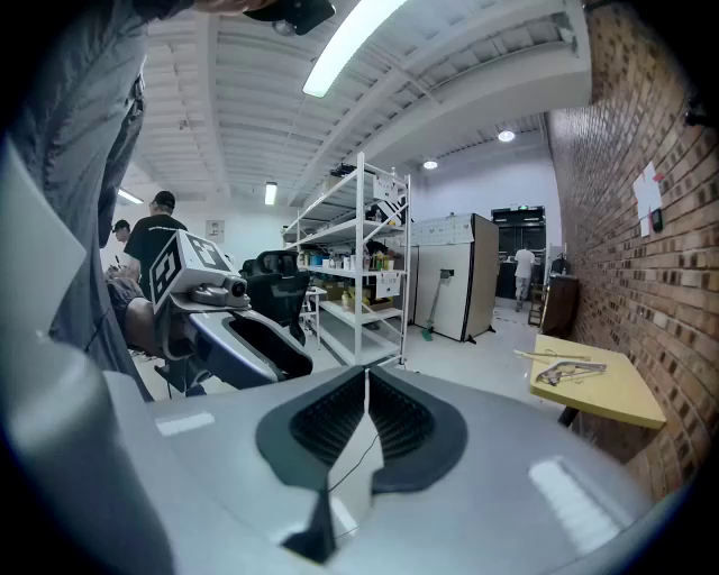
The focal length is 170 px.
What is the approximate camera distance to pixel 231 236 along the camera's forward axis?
327.1 cm

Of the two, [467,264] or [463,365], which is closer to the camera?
[463,365]

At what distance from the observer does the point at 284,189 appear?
3287 millimetres

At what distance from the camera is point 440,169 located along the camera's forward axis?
5083mm

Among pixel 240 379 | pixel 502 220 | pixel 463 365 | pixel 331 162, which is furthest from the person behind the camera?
pixel 502 220

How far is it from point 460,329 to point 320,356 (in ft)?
5.906

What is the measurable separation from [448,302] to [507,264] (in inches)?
131.42

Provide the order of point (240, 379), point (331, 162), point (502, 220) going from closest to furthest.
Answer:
1. point (240, 379)
2. point (331, 162)
3. point (502, 220)

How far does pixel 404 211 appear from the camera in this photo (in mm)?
1471

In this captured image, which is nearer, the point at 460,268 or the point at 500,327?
the point at 460,268

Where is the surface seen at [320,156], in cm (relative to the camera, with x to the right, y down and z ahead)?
(-58.6, -176.3, 202.7)

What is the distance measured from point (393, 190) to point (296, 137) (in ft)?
5.646

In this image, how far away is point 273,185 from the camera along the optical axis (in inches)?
93.13

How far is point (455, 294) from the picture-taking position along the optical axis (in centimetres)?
208.9

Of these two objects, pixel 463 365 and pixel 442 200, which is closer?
pixel 463 365

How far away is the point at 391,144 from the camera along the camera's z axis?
1.531m

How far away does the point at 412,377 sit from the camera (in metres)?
0.086

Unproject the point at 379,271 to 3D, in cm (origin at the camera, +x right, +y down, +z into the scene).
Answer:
(13.6, -9.6, 139.9)

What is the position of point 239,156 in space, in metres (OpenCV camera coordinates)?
(-1.974, -2.029, 2.005)

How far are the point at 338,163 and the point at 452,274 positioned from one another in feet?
8.050

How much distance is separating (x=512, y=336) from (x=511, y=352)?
55.7cm

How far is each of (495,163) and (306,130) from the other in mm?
5329

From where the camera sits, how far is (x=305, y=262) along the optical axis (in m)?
2.574
